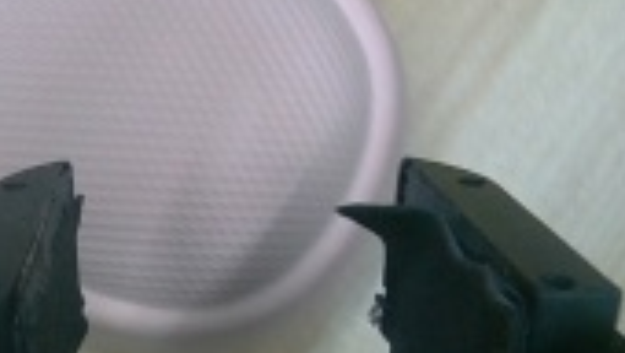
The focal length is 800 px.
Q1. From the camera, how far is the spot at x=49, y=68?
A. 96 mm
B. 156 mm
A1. B.

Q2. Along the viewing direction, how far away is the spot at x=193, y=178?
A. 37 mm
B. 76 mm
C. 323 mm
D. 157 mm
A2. D.

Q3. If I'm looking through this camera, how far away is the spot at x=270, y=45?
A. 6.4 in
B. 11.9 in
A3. A.

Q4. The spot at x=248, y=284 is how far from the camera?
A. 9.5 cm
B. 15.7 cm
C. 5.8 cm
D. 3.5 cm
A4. B.

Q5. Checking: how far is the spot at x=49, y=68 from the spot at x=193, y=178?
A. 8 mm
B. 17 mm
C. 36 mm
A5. C.

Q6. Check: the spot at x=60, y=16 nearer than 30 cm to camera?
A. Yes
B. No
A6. A.

